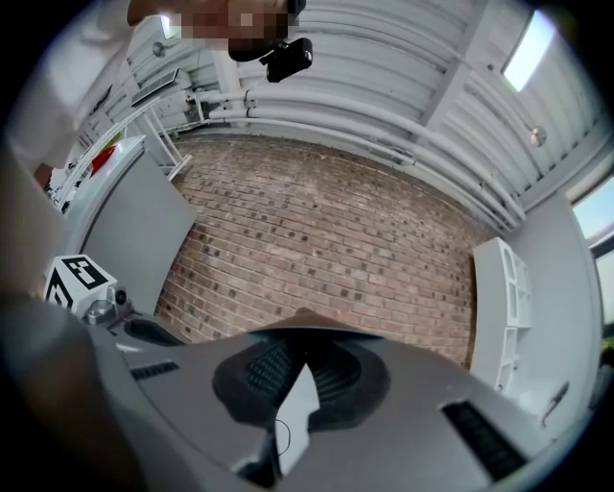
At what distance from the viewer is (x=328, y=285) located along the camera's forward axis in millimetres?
753

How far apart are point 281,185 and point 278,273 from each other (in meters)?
0.617

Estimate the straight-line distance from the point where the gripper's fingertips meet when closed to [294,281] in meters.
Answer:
0.659

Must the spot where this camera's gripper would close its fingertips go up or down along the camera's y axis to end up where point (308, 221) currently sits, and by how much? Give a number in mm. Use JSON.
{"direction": "up", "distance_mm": 201}

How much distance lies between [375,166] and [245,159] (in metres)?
1.176

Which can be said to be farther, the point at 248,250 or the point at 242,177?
the point at 242,177

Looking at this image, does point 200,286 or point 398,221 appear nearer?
point 200,286

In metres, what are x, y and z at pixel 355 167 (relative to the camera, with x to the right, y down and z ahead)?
(0.417, -0.675, 1.139)

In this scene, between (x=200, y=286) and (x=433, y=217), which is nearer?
(x=200, y=286)

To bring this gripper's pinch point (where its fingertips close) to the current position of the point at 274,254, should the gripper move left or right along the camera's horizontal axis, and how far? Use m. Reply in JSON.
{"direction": "left", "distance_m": 0.173}

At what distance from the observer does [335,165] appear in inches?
44.09

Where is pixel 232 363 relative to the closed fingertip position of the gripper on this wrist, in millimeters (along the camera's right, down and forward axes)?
(-25, -2, -59)

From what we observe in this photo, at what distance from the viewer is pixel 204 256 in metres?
0.757

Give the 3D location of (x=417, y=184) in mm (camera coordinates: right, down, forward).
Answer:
(1085, -594, 1165)

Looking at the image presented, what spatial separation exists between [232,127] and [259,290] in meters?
1.892

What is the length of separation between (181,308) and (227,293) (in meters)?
0.313

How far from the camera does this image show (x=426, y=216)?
1013mm

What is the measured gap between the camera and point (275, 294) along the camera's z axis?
71.6 cm

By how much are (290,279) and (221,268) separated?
15.56 inches

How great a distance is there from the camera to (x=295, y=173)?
1.044m

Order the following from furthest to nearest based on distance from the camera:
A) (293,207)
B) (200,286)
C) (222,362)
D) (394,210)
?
(394,210)
(293,207)
(200,286)
(222,362)

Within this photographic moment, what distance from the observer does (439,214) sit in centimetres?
104.7

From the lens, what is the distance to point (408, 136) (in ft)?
3.715

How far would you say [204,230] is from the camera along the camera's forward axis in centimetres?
81.9

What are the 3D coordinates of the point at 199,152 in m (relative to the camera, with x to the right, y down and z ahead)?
(-1.133, -0.975, 1.157)

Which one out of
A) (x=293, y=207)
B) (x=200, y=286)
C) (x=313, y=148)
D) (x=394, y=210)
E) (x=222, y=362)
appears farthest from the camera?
(x=313, y=148)

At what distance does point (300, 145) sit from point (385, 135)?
0.750 meters
